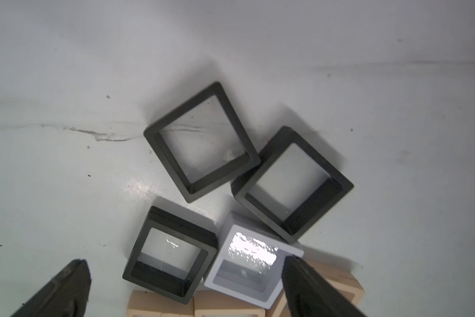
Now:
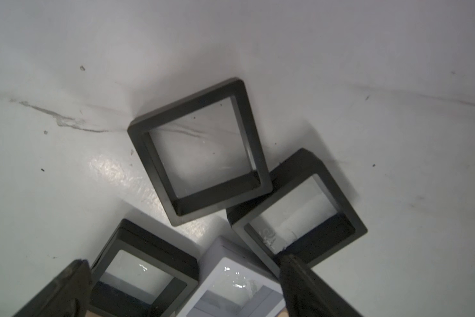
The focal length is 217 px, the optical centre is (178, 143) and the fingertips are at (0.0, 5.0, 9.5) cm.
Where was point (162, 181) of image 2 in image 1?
[175, 170]
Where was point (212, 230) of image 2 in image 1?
[223, 207]
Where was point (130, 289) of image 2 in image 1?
[165, 266]
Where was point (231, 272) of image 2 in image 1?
[245, 238]
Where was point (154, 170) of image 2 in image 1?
[168, 162]
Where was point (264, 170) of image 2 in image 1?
[251, 148]
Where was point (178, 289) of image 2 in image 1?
[203, 258]
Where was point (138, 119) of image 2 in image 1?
[150, 125]
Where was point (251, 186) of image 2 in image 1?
[243, 162]
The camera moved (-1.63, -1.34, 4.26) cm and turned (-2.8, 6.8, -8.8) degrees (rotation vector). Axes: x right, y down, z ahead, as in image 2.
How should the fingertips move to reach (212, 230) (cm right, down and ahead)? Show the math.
Match in image 1: (223, 207)
Lens distortion: small
Corrected for the turn = (223, 207) rotated by (2.8, -6.8, 8.8) degrees = (187, 199)
Parallax in y = 199 - 230 = -31 px
Pixels from centre = 199 - 143 = 56 px
Depth = (focal length * move down - pixels from centre * move ahead) / parallax = (217 * (-1.34) - 56 * 4.26) / (-31) = (-290.78 - 238.56) / (-31) = -529.34 / (-31) = 17.1 cm
Right of the camera ~ 2.6 cm
Down from the camera ~ 6.4 cm
From the fingertips = (right, down, depth) - fingertips = (2.6, 6.4, 17.1) - (0.0, 5.0, 9.5) = (2.6, 1.4, 7.6) cm
Between the fingers? no
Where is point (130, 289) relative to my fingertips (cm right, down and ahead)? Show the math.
Match in image 1: (165, 266)
Lens distortion: small
Corrected for the turn = (165, 266) rotated by (2.8, -6.8, 8.8) degrees = (122, 249)
Parallax in y = 249 - 289 = -40 px
Pixels from centre = 249 - 143 = 106 px
Depth = (focal length * move down - pixels from centre * move ahead) / parallax = (217 * (-1.34) - 106 * 4.26) / (-40) = (-290.78 - 451.56) / (-40) = -742.34 / (-40) = 18.6 cm
Right of the camera ~ -4.1 cm
Down from the camera ~ 11.7 cm
From the fingertips = (right, down, depth) - fingertips = (-4.1, 11.7, 18.6) - (0.0, 5.0, 9.5) = (-4.1, 6.7, 9.1) cm
Between the fingers? no
